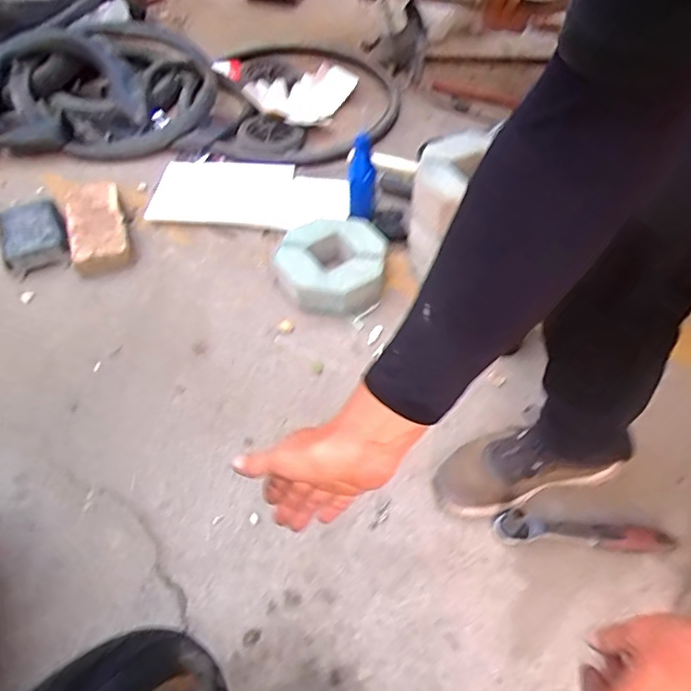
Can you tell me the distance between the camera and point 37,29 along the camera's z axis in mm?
1103

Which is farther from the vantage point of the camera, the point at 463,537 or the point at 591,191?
the point at 463,537

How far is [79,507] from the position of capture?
73.1cm

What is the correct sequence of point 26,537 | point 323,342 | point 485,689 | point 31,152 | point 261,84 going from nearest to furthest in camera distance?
point 485,689 → point 26,537 → point 323,342 → point 31,152 → point 261,84

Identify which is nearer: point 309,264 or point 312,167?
point 309,264

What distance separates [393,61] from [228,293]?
2.918ft

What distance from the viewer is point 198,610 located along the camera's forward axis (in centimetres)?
65.7

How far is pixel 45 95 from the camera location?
115.5cm

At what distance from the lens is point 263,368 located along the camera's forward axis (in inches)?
34.09

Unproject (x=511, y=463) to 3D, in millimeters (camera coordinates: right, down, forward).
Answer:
(223, 158, 683)

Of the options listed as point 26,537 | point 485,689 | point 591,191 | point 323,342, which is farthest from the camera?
point 323,342

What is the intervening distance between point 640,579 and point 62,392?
89.0cm

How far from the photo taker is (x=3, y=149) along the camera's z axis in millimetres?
1059

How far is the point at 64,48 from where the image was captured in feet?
3.84

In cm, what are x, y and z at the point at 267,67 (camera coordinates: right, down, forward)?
(-21.2, -75.2, 138.2)

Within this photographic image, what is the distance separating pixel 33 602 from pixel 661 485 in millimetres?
876

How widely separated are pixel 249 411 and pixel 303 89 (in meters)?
0.93

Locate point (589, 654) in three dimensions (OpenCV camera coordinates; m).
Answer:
(0.299, 0.380, 0.627)

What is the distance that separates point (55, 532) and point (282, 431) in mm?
341

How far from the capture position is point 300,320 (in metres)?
0.91

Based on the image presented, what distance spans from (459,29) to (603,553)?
151.5 centimetres

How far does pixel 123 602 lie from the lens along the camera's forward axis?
66.6cm
